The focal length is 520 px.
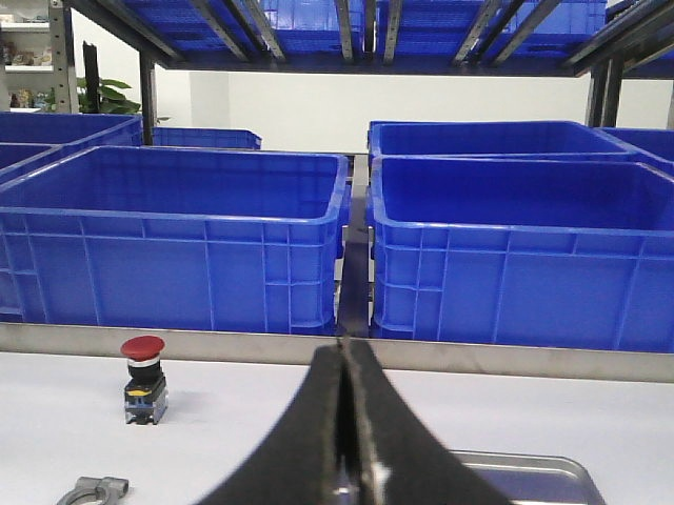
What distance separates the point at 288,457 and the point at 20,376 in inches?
24.34

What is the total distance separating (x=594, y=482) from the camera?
42.7cm

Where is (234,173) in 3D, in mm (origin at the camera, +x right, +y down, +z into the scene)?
(-163, -111, 854)

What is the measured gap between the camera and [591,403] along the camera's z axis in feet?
1.775

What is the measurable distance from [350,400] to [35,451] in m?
0.469

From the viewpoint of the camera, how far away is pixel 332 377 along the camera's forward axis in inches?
3.77

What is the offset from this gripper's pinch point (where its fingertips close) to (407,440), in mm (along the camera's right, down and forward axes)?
(8, -3, -41)

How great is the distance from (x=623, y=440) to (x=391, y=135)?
0.766 m

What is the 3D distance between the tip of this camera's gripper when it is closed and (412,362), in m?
0.505

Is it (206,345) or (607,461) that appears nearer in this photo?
(607,461)

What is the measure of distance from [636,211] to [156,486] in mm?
736

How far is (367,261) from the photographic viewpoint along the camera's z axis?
2.601 ft

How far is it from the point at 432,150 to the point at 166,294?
2.291ft

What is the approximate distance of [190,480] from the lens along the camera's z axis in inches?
16.54

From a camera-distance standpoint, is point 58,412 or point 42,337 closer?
point 58,412

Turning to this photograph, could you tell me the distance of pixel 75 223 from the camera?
577 millimetres

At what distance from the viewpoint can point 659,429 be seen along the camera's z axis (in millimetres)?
499

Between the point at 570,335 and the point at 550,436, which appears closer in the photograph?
the point at 550,436

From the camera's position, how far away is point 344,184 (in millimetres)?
685

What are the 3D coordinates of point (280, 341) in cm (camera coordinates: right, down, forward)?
(-6.2, 11.8, 60.6)

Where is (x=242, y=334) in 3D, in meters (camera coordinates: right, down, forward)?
(-0.107, 0.110, 0.608)

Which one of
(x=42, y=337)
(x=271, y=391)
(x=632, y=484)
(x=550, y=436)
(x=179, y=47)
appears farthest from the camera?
(x=179, y=47)

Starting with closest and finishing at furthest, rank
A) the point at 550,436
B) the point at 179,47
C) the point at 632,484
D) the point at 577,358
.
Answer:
the point at 632,484, the point at 550,436, the point at 577,358, the point at 179,47

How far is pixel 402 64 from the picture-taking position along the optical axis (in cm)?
192.8

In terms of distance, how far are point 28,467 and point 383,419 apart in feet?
1.518

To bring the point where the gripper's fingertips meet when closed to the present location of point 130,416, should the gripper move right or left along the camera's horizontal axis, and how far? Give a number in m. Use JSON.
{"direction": "left", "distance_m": 0.193}

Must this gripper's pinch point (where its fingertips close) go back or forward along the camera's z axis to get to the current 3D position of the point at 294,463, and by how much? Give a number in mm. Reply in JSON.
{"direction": "back", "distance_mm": 46}
